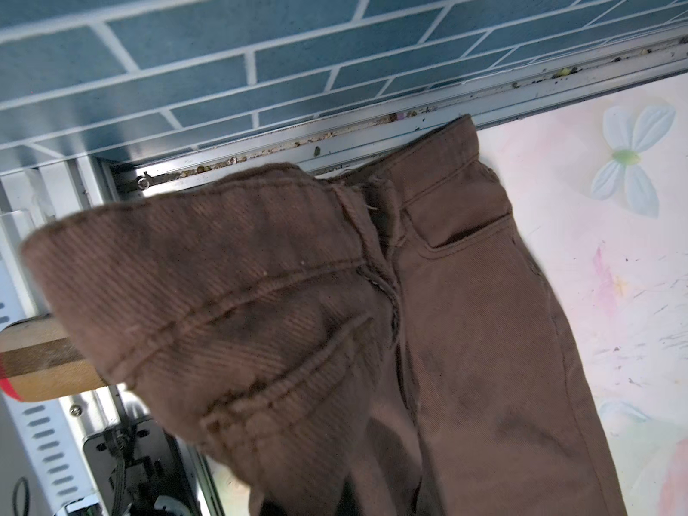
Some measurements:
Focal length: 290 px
Work out how far the spot seen at (38, 357) is from the camera's viewpoint. (Unit: cm) Round it. Just the number. 18
Please give distance of the point at (636, 182) from the spot seen at (38, 357). (Unit: cm) Round it. Just the number. 58
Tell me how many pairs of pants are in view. There is one pair of pants.
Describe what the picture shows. A pair of brown pants lies on a pale, flower-patterned surface beside a blue tiled wall, with one side of the waistband raised close to the camera and metal framing and equipment at the left.
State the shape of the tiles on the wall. The wall tiles are rectangular.
Please tell me the depth of the point at (600, 172) as seen from the camera. (Unit: cm) Round it. Just the number. 35
Depth of the point at (636, 182) from the viewer? (Unit: cm) Round it. Just the number. 36
